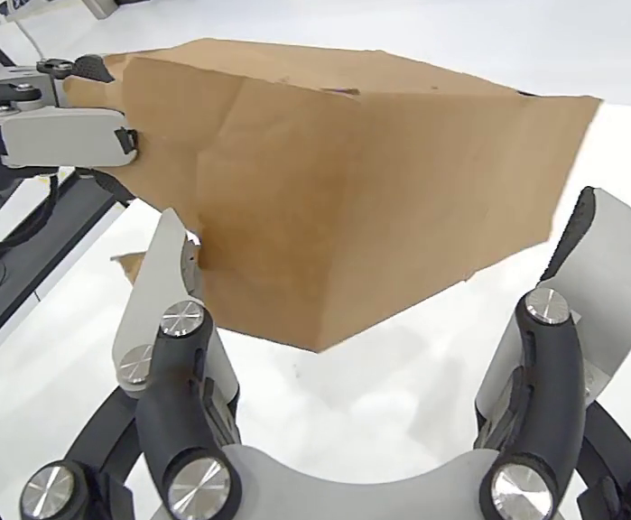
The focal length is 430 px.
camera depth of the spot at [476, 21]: 171.0 cm
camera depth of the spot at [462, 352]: 32.6 cm
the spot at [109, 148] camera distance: 17.0 cm
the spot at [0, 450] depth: 49.5 cm
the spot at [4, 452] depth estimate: 48.9 cm
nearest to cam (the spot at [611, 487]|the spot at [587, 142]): the spot at [611, 487]
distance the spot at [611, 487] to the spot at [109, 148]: 18.1 cm
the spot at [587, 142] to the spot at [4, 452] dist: 63.9 cm
